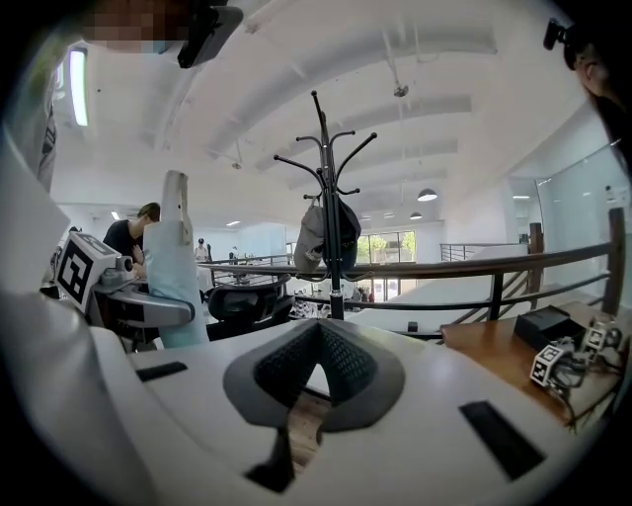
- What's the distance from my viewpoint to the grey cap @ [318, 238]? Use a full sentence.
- The grey cap @ [318, 238] sits 21.4 inches from the camera.
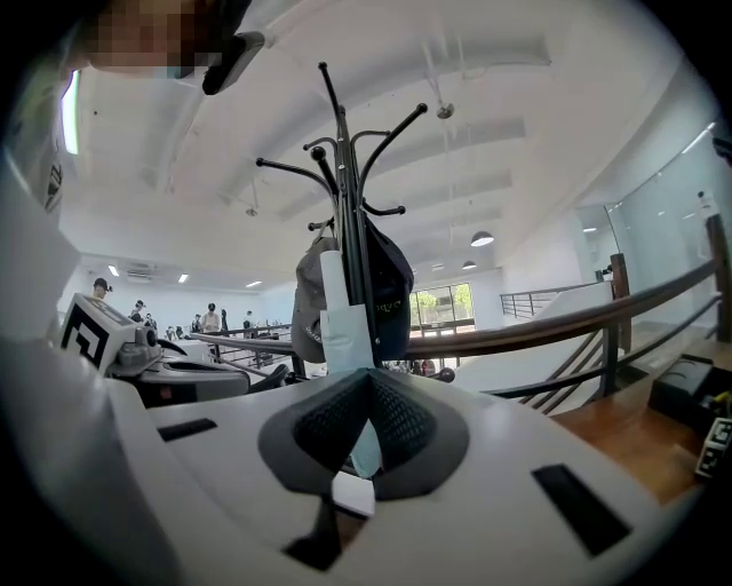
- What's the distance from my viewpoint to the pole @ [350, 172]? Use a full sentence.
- The pole @ [350, 172] sits 12.6 inches from the camera.
